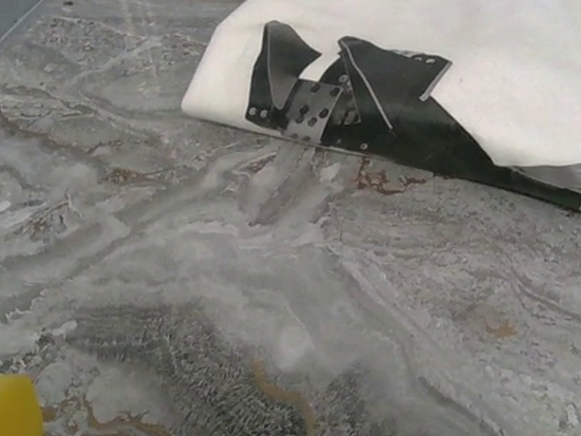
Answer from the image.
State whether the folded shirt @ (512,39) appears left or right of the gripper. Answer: Hmm, right.
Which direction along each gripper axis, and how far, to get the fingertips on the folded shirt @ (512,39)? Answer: The gripper should go 79 mm right, 33 mm up and 157 mm forward.
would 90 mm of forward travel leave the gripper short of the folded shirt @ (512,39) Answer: Yes
